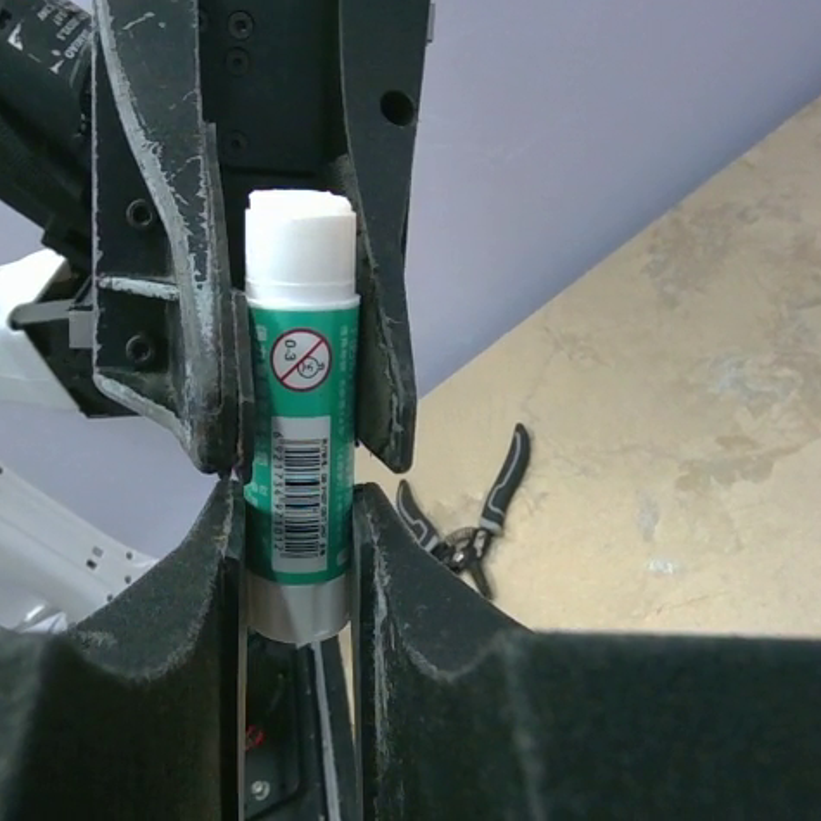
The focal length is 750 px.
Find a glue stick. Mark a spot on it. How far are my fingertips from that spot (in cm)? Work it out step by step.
Where the fingertips would meet: at (301, 549), depth ≈ 14.8 cm
Glue stick: at (299, 220), depth ≈ 11.1 cm
Ahead = object depth - fingertip depth = 11.1 - 14.8 = -3.7 cm
Right of the fingertips ≈ 0.0 cm
Down from the fingertips ≈ -5.5 cm
Straight-line distance = √(ahead² + right² + down²) = √((-3.7)² + 0.0² + (-5.5)²) = 6.6 cm
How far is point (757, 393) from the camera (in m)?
0.496
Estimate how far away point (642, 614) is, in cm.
45.4
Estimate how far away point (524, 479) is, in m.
0.595
